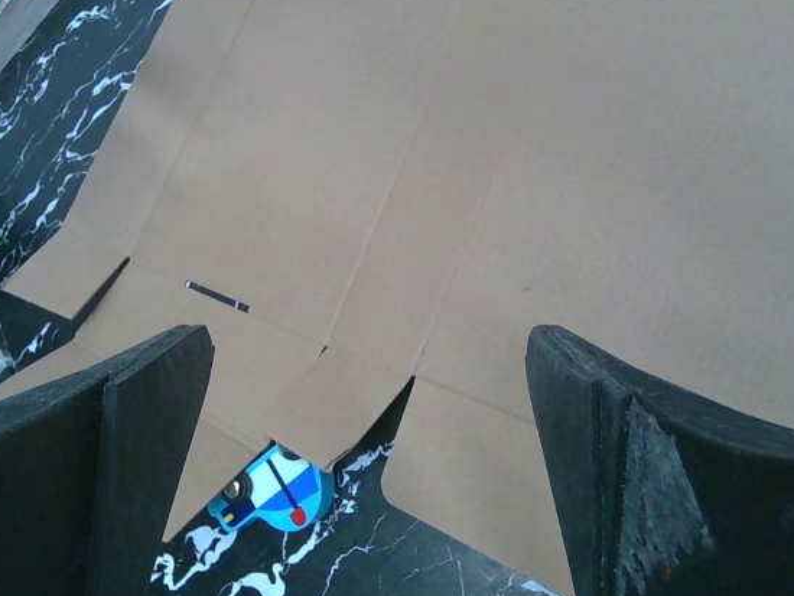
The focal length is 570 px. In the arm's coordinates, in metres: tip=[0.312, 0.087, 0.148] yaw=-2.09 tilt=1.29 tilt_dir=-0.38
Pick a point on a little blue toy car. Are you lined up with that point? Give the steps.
Little blue toy car: at (283, 491)
Where the gripper would land if it went straight down: (495, 405)
Error right in the image ~ -0.106 m
Error up in the image ~ -0.035 m
Image right, in the arm's axes = (cos(yaw), sin(yaw)) = (cos(-2.09), sin(-2.09)) = (-0.496, -0.868)
Image up, in the arm's axes = (-sin(yaw), cos(yaw)) = (0.868, -0.496)
Move = error right * image right + error up * image up = -0.106 * (-0.496, -0.868) + (-0.035) * (0.868, -0.496) = (0.022, 0.109) m
Target = tip + move = (0.312, 0.087) + (0.022, 0.109) = (0.334, 0.196) m
Length of the move = sqrt(0.022**2 + 0.109**2) = 0.111 m
Lined up (within 0.02 m)? 0.111 >= 0.02, so no
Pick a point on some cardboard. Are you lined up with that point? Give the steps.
Cardboard: at (428, 155)
Where the gripper would land if it went straight down: (495, 405)
Error right in the image ~ -0.026 m
Error up in the image ~ 0.141 m
Image right, in the arm's axes = (cos(yaw), sin(yaw)) = (cos(-2.09), sin(-2.09)) = (-0.496, -0.868)
Image up, in the arm's axes = (-sin(yaw), cos(yaw)) = (0.868, -0.496)
Move = error right * image right + error up * image up = -0.026 * (-0.496, -0.868) + 0.141 * (0.868, -0.496) = (0.135, -0.047) m
Target = tip + move = (0.312, 0.087) + (0.135, -0.047) = (0.447, 0.040) m
Length of the move = sqrt(0.135**2 + (-0.047)**2) = 0.143 m
Lined up (within 0.02 m)? 0.143 >= 0.02, so no
